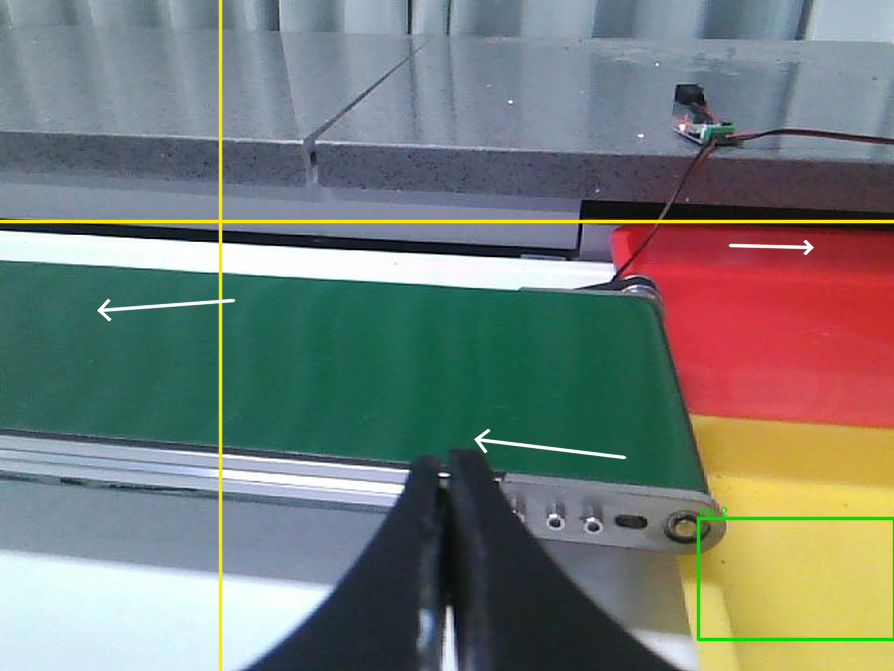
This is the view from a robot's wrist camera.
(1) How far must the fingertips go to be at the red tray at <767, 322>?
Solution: 17.0 inches
